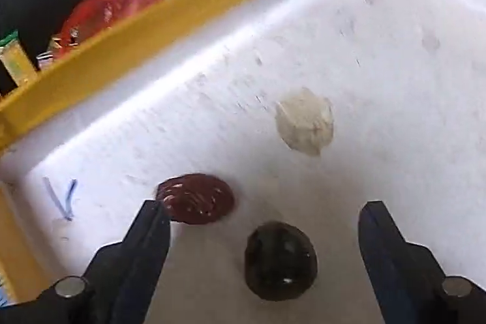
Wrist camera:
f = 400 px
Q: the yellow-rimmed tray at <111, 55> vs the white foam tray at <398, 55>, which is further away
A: the white foam tray
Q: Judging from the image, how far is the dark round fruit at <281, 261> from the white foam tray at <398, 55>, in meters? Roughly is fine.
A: 0.14 meters
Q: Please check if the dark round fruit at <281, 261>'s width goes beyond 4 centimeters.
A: no
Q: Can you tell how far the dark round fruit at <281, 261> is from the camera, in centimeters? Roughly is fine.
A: 12 centimeters
